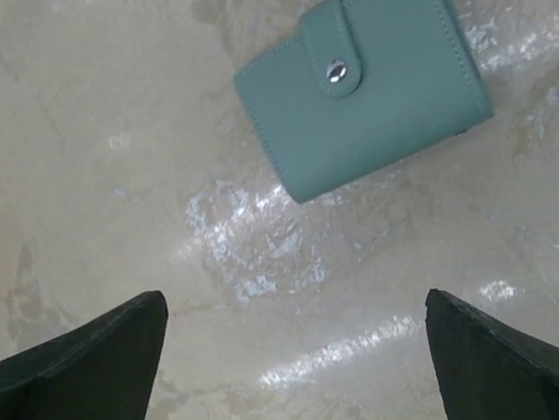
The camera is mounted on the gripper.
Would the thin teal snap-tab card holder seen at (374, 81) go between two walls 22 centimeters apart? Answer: yep
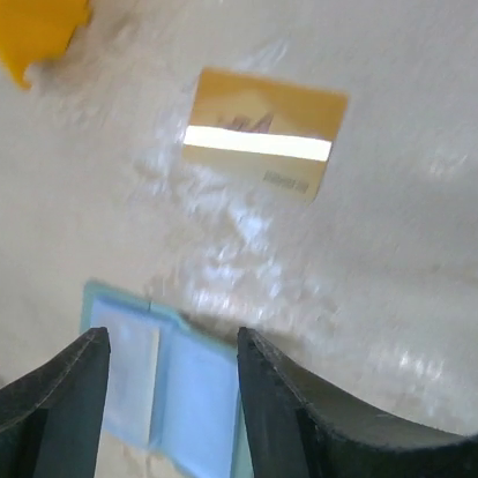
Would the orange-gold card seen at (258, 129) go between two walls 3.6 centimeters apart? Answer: nope
